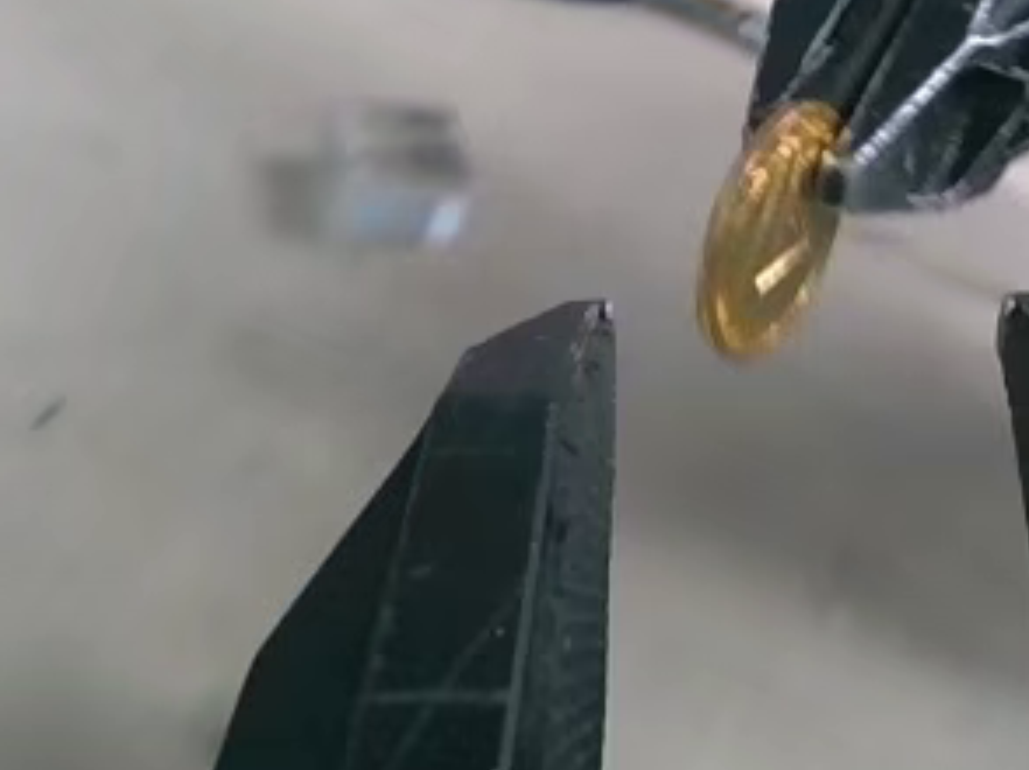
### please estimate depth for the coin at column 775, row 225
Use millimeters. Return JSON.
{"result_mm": 121}

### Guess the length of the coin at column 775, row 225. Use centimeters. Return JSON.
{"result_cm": 2.4}

